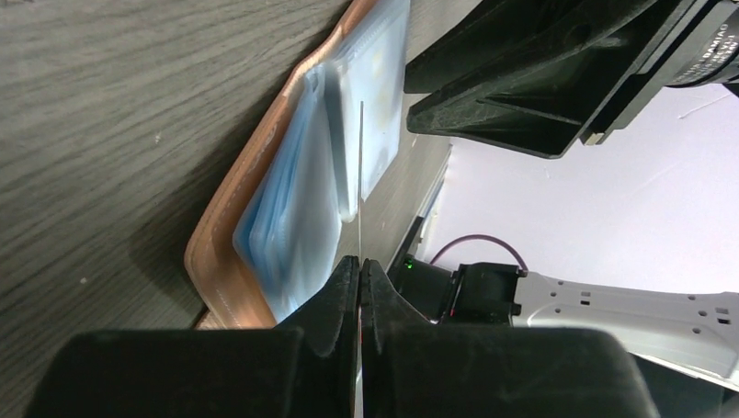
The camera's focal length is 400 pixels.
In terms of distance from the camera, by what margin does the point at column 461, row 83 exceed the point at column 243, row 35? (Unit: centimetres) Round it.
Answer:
My estimate is 8 cm.
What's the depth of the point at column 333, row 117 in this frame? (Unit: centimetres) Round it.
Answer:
Approximately 15 cm.
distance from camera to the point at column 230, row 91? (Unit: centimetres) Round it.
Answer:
Its depth is about 10 cm.
